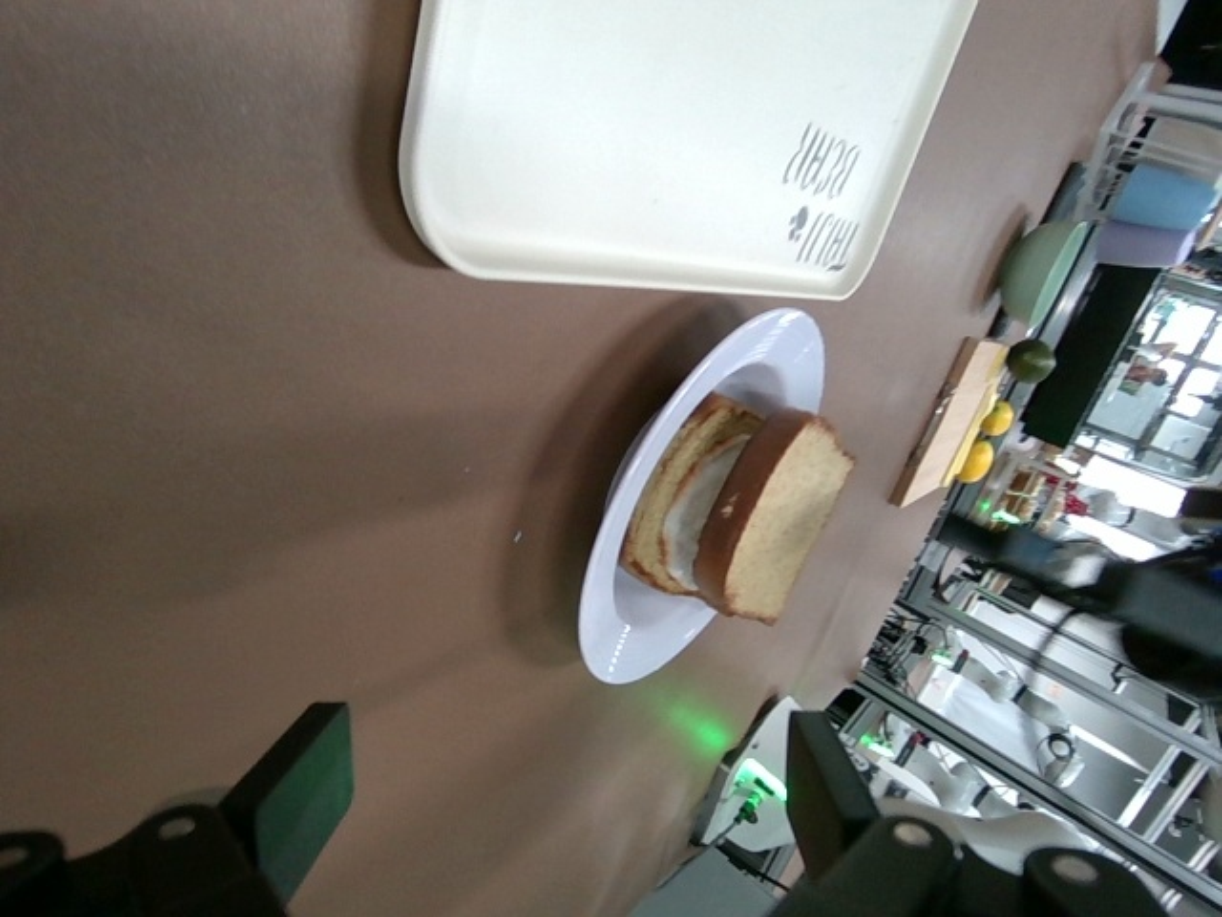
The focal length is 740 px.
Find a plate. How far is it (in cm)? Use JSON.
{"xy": [634, 629], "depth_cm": 40.2}
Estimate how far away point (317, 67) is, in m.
0.171
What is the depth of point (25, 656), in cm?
17.7
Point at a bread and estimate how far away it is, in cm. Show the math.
Position in the image: (778, 495)
Edges: (721, 612), (817, 416)
Size in the image = √((817 - 721)² + (612 - 416)²) = 218 px
Actual size ≈ 10.4 cm
Depth = focal length × actual size / size in the image = 740 × 10.4 / 218 = 35.3 cm
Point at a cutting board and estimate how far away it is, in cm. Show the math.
Position in the image: (965, 400)
Edges: (917, 500), (992, 343)
Size in the image = √((992 - 917)² + (500 - 343)²) = 174 px
Actual size ≈ 24.1 cm
Depth = focal length × actual size / size in the image = 740 × 24.1 / 174 = 102.5 cm
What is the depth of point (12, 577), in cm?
16.7
